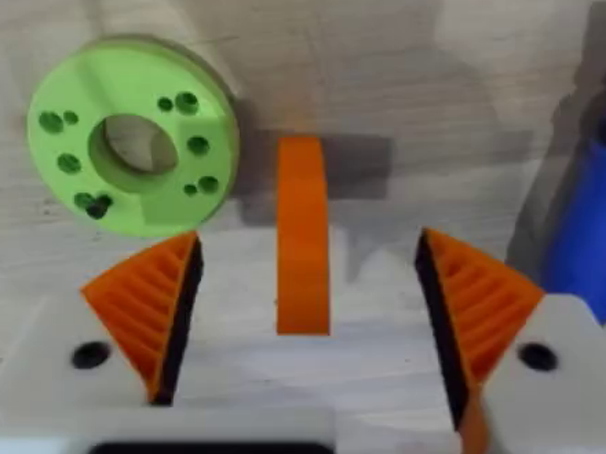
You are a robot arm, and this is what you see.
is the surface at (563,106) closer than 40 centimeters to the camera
yes
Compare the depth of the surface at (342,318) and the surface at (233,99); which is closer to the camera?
the surface at (233,99)
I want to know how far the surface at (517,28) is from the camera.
21.2 centimeters
